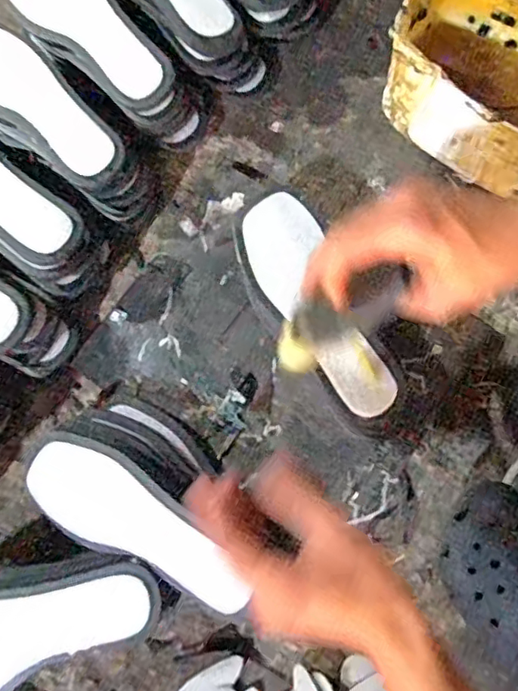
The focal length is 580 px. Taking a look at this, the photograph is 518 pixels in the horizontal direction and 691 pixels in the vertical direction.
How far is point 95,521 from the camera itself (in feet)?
1.655

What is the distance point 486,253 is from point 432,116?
24.9cm

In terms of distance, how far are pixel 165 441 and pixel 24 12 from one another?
46.1cm

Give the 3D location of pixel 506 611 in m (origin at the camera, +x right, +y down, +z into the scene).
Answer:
(0.201, 0.214, 0.482)

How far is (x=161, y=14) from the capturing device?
0.559 metres

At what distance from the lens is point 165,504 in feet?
1.605

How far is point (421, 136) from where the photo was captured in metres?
0.556

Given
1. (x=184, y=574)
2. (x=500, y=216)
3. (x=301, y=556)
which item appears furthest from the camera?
(x=184, y=574)

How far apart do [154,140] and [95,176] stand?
0.286 feet

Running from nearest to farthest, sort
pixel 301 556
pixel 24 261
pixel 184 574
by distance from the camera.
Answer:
1. pixel 301 556
2. pixel 184 574
3. pixel 24 261

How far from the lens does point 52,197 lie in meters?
0.543

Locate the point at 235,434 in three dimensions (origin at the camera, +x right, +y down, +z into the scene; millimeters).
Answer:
(-22, 83, 562)

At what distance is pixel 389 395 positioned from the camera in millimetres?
495

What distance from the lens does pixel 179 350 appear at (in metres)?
0.588

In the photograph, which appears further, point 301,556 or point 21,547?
point 21,547

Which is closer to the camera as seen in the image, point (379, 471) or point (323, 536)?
point (323, 536)

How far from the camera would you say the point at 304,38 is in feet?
1.995

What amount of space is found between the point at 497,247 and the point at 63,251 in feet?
1.264

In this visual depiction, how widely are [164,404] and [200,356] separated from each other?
59 millimetres

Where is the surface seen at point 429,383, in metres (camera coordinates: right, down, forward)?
(0.166, 0.036, 0.559)

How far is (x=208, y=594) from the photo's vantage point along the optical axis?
0.484m

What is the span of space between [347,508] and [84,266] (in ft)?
1.113

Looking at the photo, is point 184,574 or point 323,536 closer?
point 323,536
